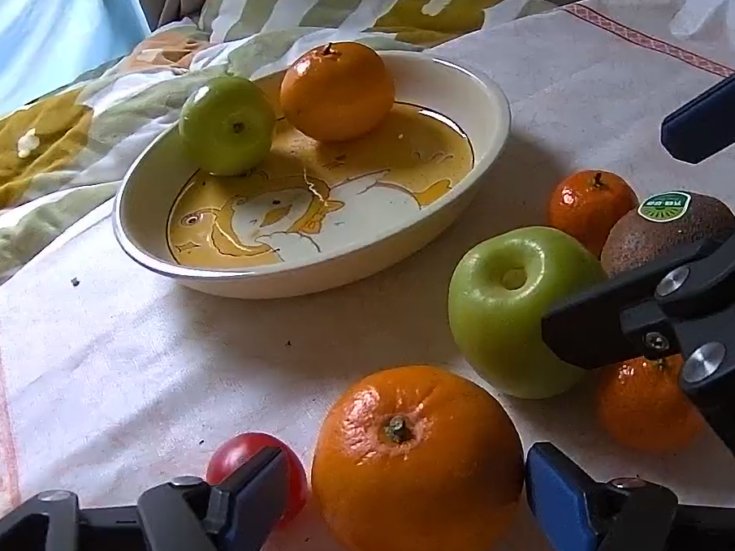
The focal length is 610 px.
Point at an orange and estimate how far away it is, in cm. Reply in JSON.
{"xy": [418, 466], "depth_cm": 12.7}
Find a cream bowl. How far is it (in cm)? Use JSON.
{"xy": [427, 81], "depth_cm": 32.4}
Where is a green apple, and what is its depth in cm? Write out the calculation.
Pixel: (508, 279)
Edge pixels: (503, 391), (539, 226)
Size in the image = √((539 - 503)² + (391 - 226)²) = 169 px
Physical size ≈ 5.3 cm
Depth = focal length × physical size / size in the image = 610 × 5.3 / 169 = 19.1 cm
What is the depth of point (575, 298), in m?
0.133
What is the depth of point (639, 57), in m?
0.363
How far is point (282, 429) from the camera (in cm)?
20.9
